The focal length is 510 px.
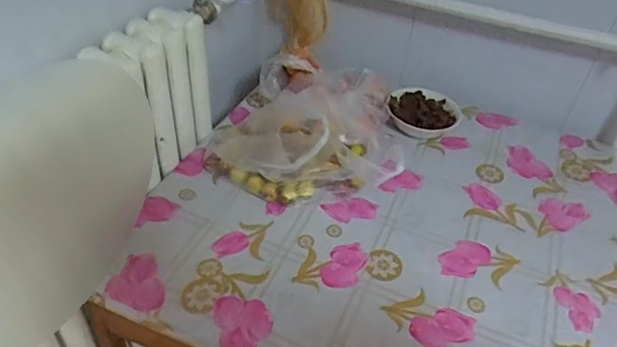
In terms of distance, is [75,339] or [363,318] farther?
[75,339]

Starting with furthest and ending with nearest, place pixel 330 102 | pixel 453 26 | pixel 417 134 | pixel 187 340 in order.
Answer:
1. pixel 453 26
2. pixel 417 134
3. pixel 330 102
4. pixel 187 340

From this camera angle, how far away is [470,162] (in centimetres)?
103.0

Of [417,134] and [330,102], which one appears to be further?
[417,134]

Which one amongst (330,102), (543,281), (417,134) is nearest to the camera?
(543,281)

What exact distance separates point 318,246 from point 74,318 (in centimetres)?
44.1

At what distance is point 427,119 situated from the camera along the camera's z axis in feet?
3.485

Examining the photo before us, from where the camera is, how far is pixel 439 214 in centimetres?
91.1

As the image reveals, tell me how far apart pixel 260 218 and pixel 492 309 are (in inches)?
15.69

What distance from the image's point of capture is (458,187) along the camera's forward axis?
96.8cm

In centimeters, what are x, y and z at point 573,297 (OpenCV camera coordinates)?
(41.8, 19.4, 80.8)

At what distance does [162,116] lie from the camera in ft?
2.965

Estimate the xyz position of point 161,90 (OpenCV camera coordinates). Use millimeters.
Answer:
(-254, -144, 887)

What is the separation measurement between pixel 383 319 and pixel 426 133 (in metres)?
0.437

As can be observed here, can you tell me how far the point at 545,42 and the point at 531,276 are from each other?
0.559m

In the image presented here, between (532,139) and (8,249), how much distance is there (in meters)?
1.046

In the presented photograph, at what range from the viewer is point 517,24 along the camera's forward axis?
1.055 meters

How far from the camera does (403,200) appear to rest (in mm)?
932

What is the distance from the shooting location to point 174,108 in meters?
0.940

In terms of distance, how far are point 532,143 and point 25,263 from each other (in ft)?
3.375

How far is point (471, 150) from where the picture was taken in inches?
41.80

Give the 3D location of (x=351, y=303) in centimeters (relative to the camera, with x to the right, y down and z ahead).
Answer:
(6.4, 19.3, 76.5)

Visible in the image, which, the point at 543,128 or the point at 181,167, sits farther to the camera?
the point at 543,128
